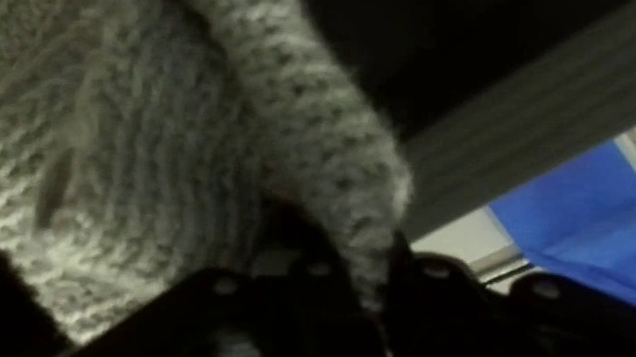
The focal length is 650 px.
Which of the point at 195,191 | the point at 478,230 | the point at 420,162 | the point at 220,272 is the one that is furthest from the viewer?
the point at 478,230

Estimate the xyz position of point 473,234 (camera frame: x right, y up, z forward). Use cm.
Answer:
(6.0, -2.2, 26.8)

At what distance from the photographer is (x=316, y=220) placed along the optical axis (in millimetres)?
139

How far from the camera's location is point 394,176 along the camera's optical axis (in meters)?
0.14

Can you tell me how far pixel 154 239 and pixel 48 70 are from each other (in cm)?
4.6

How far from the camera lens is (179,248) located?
0.14 metres

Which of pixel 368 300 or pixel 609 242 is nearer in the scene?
pixel 368 300

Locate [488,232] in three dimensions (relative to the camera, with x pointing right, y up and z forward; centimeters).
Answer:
(6.5, -2.1, 26.5)

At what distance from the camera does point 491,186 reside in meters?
0.17

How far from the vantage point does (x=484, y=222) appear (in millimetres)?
264

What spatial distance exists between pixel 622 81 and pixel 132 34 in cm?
10.9

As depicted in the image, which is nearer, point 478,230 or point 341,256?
point 341,256

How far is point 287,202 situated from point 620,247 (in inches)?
6.15

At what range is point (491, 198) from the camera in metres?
0.17

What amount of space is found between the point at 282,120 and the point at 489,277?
0.551 feet

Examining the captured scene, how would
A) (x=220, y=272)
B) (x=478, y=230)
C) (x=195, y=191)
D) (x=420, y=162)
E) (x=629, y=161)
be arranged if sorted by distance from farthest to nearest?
(x=478, y=230) → (x=629, y=161) → (x=420, y=162) → (x=195, y=191) → (x=220, y=272)

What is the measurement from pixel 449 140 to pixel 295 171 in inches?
2.02

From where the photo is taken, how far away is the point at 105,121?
0.14m

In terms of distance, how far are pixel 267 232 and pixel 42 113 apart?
0.06 meters

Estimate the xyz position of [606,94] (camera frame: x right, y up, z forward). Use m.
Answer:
(0.064, 0.019, 0.157)

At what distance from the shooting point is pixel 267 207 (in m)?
0.15

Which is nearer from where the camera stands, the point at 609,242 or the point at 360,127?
the point at 360,127

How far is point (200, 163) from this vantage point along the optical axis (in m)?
0.14
